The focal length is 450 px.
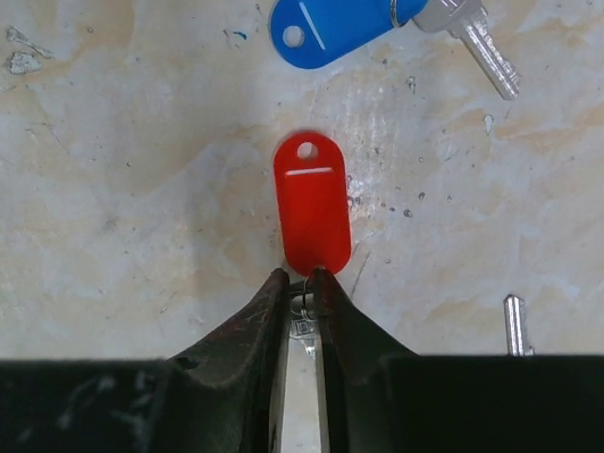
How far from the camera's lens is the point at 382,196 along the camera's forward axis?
14.7 cm

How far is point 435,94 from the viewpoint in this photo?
13.8cm

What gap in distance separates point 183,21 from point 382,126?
65 millimetres

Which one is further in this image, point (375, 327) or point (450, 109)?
point (450, 109)

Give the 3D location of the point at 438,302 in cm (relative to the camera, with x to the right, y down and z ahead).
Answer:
(5.1, 2.8, 16.5)

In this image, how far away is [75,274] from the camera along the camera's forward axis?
5.63 inches

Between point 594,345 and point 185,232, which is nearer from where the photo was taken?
point 185,232

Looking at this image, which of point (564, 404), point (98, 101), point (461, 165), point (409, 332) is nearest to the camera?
point (564, 404)

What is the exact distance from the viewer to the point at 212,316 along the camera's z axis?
154mm

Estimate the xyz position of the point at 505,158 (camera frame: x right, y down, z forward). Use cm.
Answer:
(6.9, -2.3, 14.8)

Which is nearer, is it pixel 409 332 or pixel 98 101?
pixel 98 101

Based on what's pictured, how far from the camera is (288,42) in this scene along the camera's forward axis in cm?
12.6

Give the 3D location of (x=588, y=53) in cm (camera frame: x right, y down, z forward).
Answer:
(9.3, -5.6, 13.9)

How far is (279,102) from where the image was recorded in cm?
13.2

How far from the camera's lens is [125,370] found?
3.4cm

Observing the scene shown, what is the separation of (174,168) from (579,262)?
0.152 meters

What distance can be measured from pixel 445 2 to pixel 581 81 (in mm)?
55

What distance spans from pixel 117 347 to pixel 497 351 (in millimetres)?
144

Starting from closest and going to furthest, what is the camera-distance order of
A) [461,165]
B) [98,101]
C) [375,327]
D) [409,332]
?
[375,327] < [98,101] < [461,165] < [409,332]

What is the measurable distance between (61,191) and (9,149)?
18 mm

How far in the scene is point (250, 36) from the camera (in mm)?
125

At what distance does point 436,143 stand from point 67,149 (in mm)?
113

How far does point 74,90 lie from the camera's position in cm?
12.4
